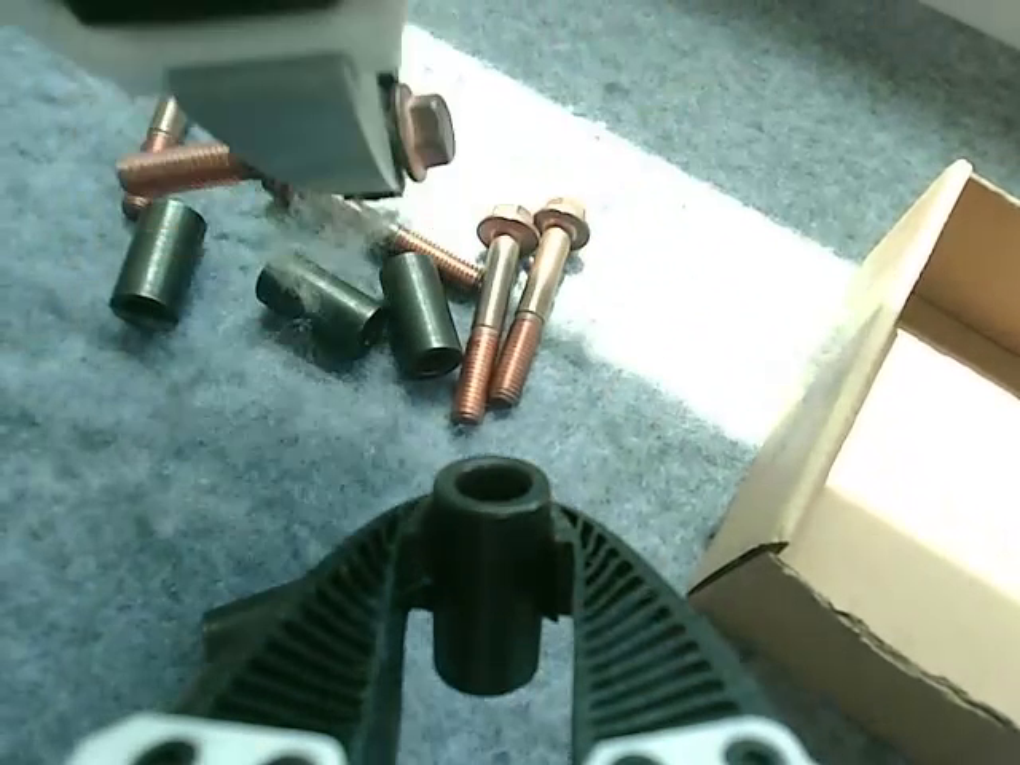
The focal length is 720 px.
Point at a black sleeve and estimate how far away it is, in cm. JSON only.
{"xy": [486, 572], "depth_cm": 10.9}
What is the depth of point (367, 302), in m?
0.203
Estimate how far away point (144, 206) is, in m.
0.208
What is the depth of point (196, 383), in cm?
19.7
